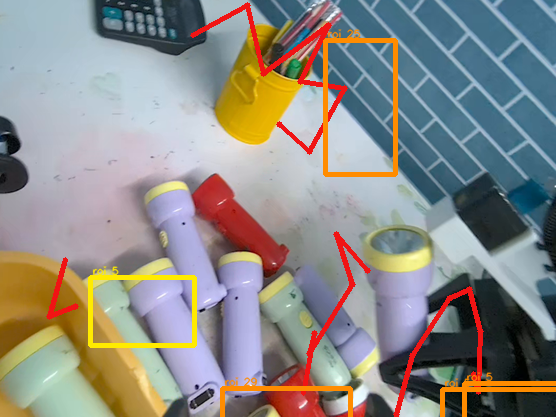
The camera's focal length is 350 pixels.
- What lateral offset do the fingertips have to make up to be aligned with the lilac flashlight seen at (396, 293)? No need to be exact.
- 9 centimeters to the right
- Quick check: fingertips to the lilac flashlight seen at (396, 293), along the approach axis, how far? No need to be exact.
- 14 centimeters
